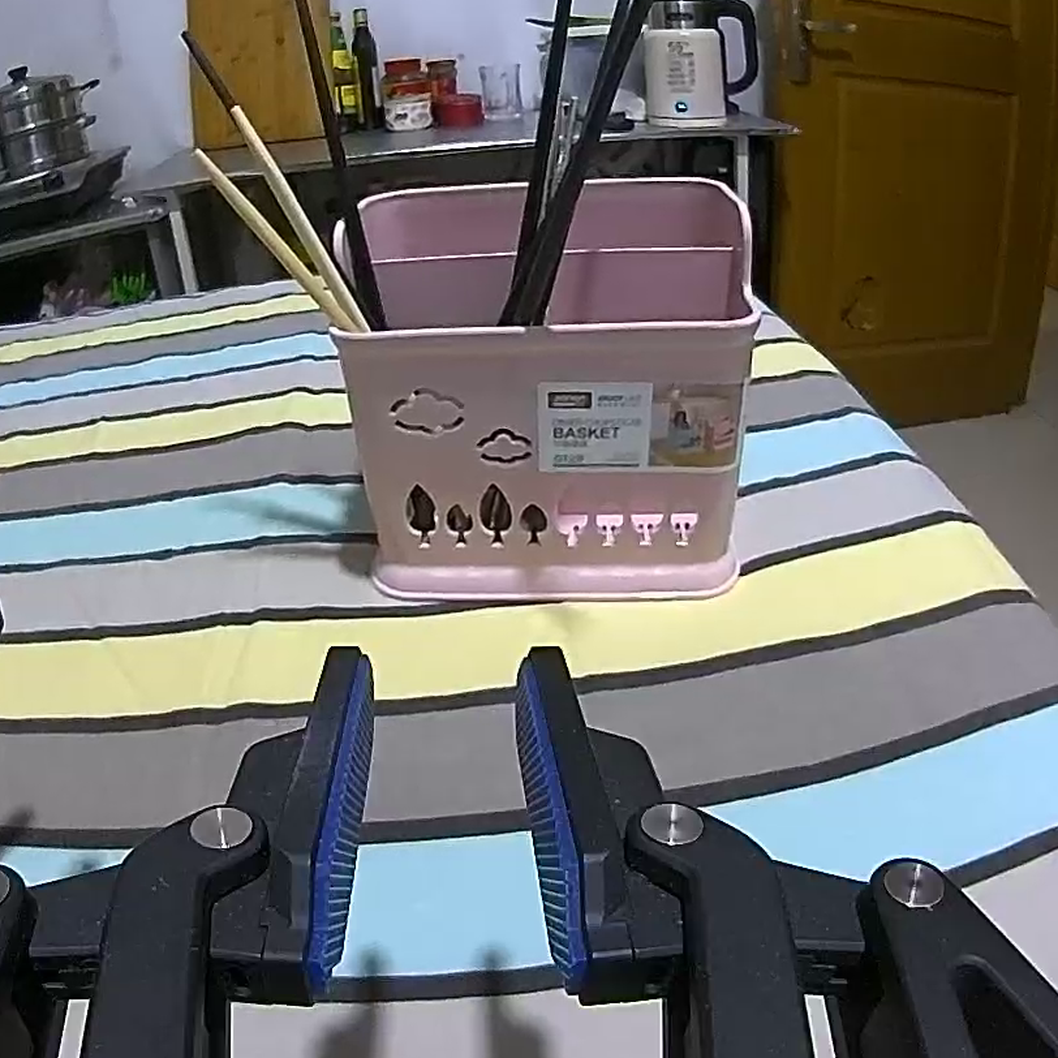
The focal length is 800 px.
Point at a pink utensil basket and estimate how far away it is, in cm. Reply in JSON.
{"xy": [570, 459], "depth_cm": 27.8}
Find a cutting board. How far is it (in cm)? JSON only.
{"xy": [236, 0], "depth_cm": 144.8}
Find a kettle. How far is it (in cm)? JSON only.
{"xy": [686, 47], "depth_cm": 117.5}
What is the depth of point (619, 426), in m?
0.268
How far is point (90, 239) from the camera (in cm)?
125.2
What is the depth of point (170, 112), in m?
1.591
